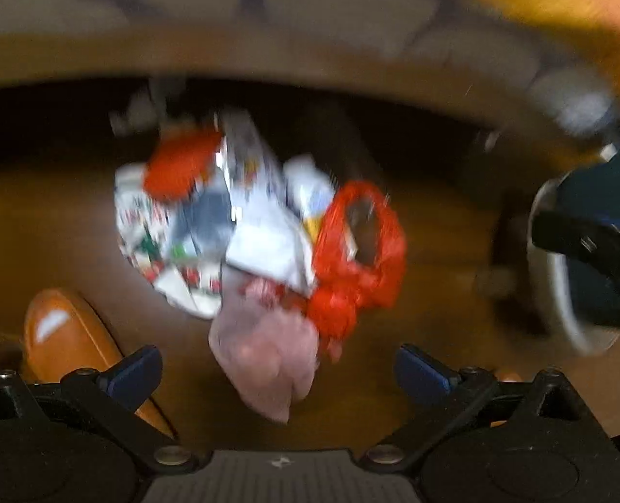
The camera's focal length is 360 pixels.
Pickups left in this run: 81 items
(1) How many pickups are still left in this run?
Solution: 81 items
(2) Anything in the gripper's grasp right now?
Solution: No, the jaws are open and not holding anything.
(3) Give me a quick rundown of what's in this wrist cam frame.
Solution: A gripper faces a pile of crumpled bags and wrappers on a brown wooden surface, with a tan shoe-like item at the left and a dark and white rounded object at the right.
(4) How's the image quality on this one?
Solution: It's blurry and dimly lit, with dark shadow toward the back.
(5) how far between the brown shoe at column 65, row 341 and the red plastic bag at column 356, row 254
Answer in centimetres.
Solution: 34.4 centimeters
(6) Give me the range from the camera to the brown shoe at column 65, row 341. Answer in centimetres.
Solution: 32.6 centimeters
